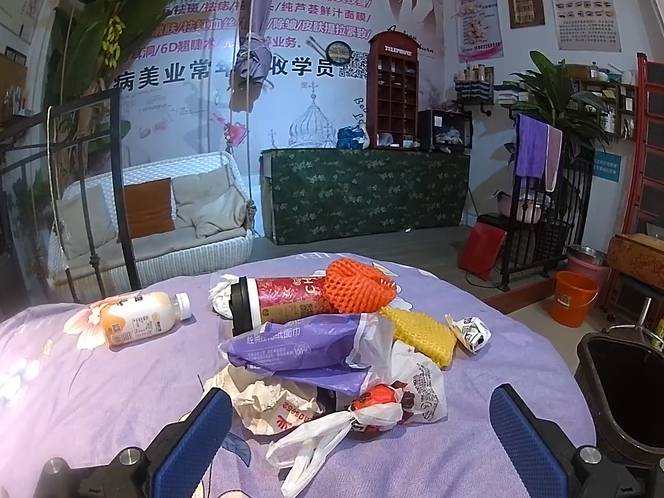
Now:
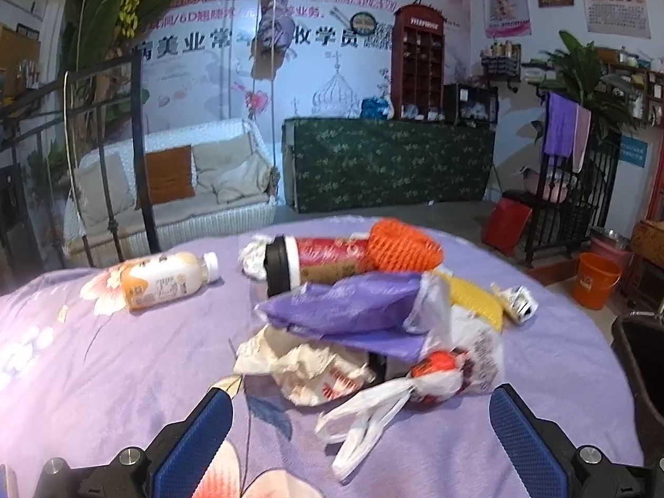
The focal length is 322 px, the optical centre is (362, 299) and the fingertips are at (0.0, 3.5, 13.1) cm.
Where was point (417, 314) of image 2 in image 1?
[357, 352]
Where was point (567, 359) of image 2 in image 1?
[520, 385]
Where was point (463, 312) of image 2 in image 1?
[404, 348]
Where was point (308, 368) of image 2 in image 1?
[261, 402]
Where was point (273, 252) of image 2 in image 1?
[237, 293]
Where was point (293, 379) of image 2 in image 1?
[251, 412]
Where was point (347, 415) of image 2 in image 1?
[293, 444]
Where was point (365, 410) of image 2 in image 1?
[311, 440]
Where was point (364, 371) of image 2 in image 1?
[312, 404]
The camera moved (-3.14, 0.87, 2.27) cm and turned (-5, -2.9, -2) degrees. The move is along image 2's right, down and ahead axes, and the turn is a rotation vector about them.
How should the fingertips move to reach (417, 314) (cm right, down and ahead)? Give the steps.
Same point in image 1: (357, 352)
Lens distortion: small
With the camera's turn undone = (357, 352) rotated by (5, 2.9, 2) degrees = (372, 324)
Disparity in x = 372 - 417 = -45 px
Pixels from centre = 372 - 362 = 10 px
Depth = (focal length * move right - pixels from centre * move ahead) / disparity = (322 * (-3.14) - 10 * 2.27) / (-45) = (-1011.08 - 22.7) / (-45) = -1033.78 / (-45) = 23.0 cm
Right of the camera = (x - centre x) * depth / focal length = (417 - 362) * 23.0 / 322 = 3.9 cm
Down from the camera = (y - centre y) * depth / focal length = (314 - 299) * 23.0 / 322 = 1.1 cm
From the fingertips = (right, down, depth) - fingertips = (3.9, 1.1, 23.0) - (0.0, 3.5, 13.1) = (3.9, -2.4, 9.9) cm
If I closed now, would that point be between the fingertips? no
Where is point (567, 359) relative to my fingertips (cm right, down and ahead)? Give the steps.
Same point in image 1: (520, 385)
Lens distortion: too large to triangulate
Depth: about 27.2 cm
Right of the camera: about 20.7 cm
Down from the camera: about 6.1 cm
From the fingertips = (right, down, depth) - fingertips = (20.7, 6.1, 27.2) - (0.0, 3.5, 13.1) = (20.7, 2.6, 14.1) cm
If I closed now, would that point be between the fingertips? no
